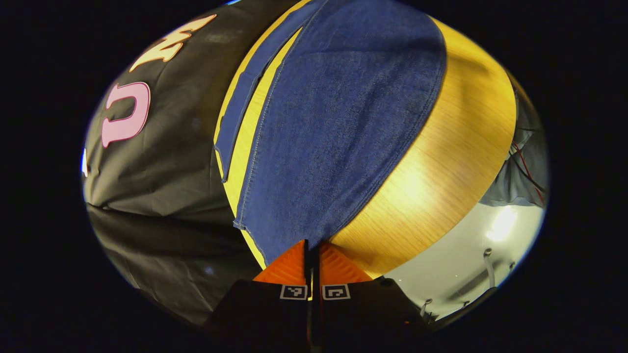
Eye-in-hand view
(1) the depth at the spot at (259, 169)?
Solution: 20.8 cm
(2) How much farther away does the spot at (255, 178) sit than the spot at (343, 182)?
Solution: 10.4 cm
(3) Is the spot at (423, 99) less than 5 cm out from the lens?
Solution: No
(4) Depth reading at the spot at (336, 269)?
Solution: 8.5 cm
(5) Distance of the spot at (407, 134) from the lens?
Solution: 7.7 cm
(6) What distance separates the spot at (423, 99) from the spot at (336, 269)?
Solution: 13.1 cm
(7) What distance is there between the spot at (191, 214) and the spot at (407, 134)?
Solution: 84.1 cm
